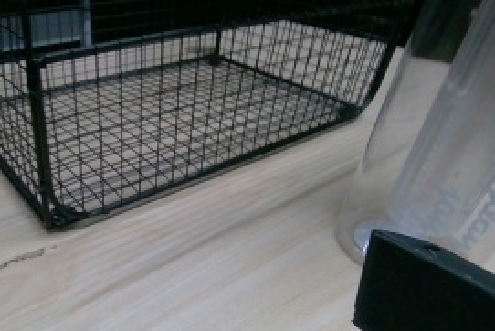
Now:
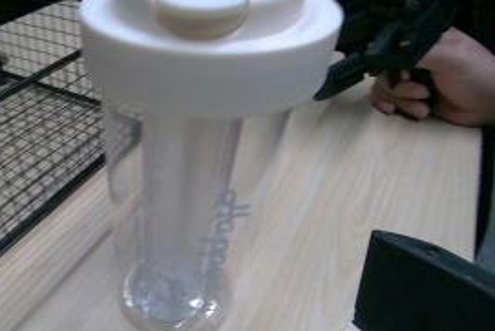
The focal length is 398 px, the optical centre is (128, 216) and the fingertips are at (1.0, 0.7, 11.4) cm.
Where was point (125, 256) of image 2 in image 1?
[350, 203]
